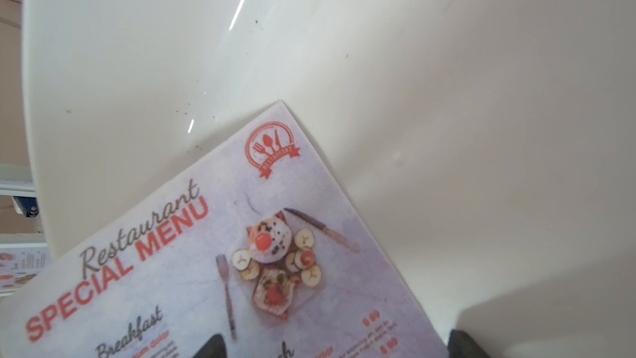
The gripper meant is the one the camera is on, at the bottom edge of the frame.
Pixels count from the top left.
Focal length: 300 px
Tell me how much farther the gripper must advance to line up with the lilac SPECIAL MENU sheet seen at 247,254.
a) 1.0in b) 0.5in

a)

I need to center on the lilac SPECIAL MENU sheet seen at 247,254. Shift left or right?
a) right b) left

b)

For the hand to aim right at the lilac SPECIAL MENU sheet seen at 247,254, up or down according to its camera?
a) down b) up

b)

